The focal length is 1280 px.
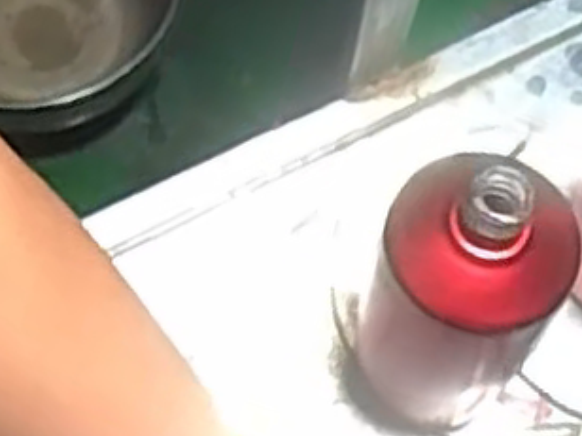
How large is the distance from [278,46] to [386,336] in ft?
3.066

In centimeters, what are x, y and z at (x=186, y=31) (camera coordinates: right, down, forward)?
(-12.7, -22.5, 153.3)

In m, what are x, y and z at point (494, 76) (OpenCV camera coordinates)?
(0.118, -0.083, 0.753)

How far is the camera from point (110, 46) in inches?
57.09

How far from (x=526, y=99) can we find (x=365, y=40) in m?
0.126

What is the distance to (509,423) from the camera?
671mm

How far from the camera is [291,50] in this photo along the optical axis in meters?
1.528

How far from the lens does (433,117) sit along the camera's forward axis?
0.755 metres

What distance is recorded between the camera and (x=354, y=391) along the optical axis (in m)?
0.672

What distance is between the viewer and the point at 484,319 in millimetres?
512

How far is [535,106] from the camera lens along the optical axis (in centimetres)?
76.3

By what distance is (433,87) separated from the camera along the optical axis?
2.404ft

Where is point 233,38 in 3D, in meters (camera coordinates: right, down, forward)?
(-0.070, -0.216, 1.533)

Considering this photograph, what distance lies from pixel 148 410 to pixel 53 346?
0.120 feet

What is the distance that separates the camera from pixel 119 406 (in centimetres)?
39.2
